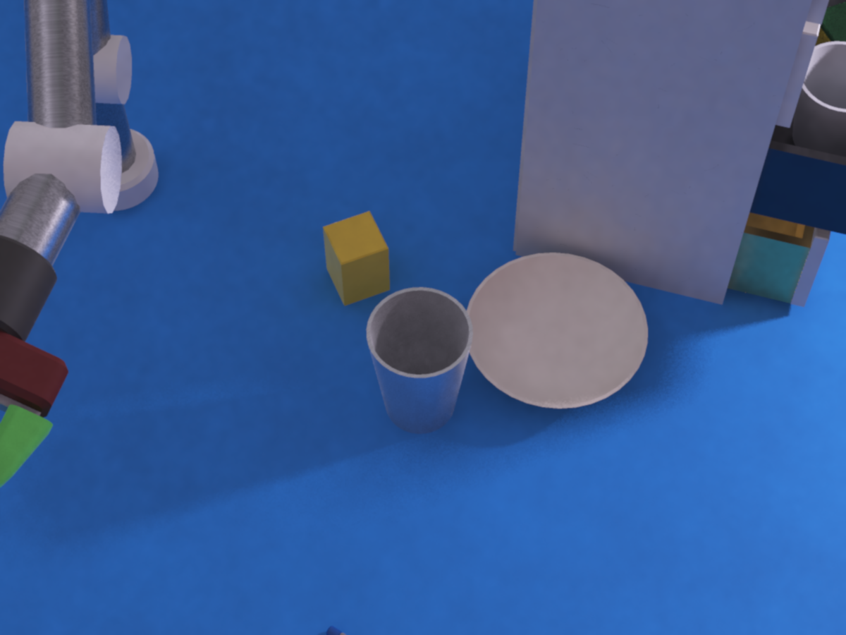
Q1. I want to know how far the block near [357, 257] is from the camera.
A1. 4.4 ft.

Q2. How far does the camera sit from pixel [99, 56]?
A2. Roughly 4.3 ft.

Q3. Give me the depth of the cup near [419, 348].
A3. About 4.3 ft from the camera.

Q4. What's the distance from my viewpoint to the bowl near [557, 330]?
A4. Somewhere near 4.5 ft.

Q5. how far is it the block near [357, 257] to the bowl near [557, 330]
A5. Around 0.6 ft.

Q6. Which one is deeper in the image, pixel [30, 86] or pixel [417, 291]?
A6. That would be pixel [417, 291].

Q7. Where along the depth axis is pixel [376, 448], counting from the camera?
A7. 4.3 ft or so.

